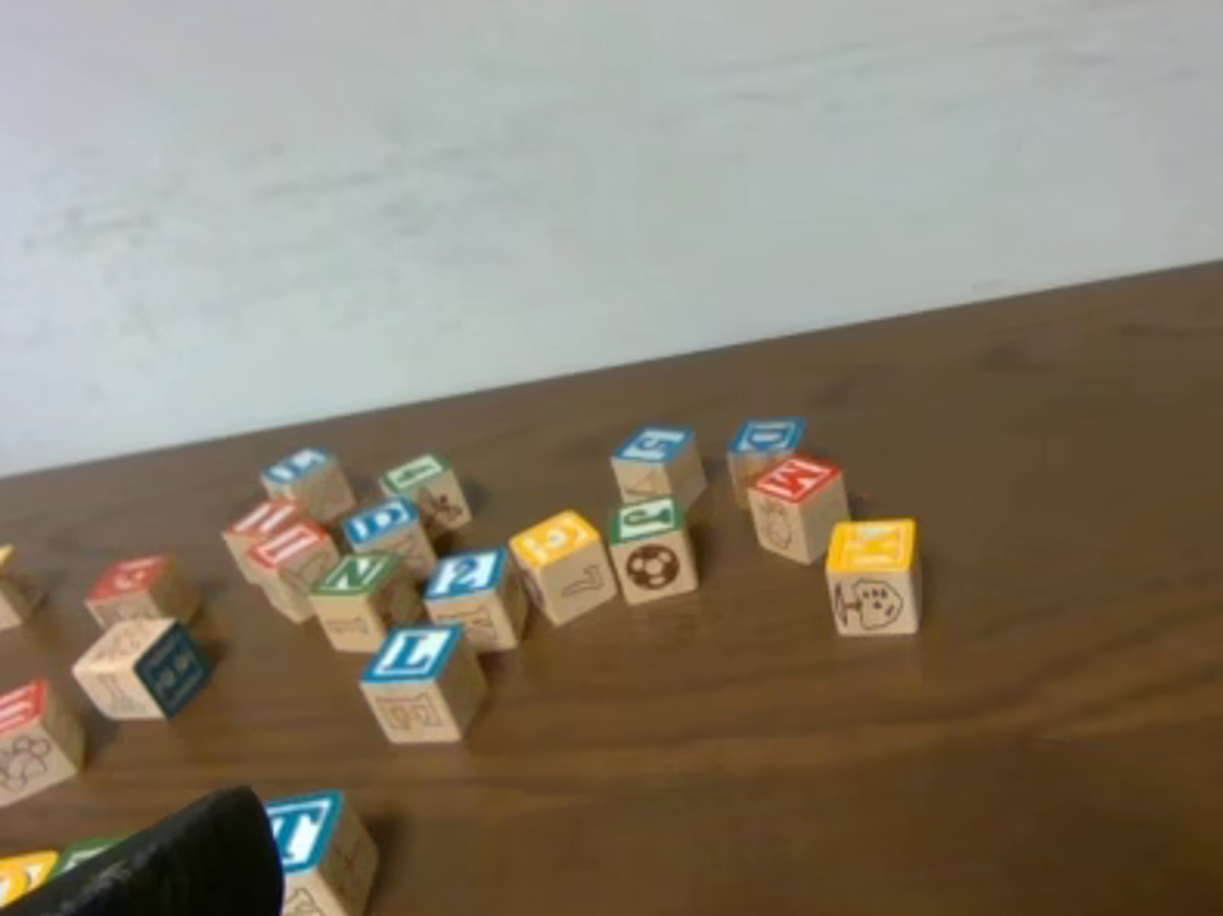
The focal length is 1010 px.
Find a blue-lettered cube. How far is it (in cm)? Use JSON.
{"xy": [423, 687], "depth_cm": 34.9}
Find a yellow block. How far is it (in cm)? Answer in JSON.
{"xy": [873, 548], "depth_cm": 36.2}
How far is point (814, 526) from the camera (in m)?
0.409
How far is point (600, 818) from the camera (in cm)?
32.2
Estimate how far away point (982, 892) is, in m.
0.273
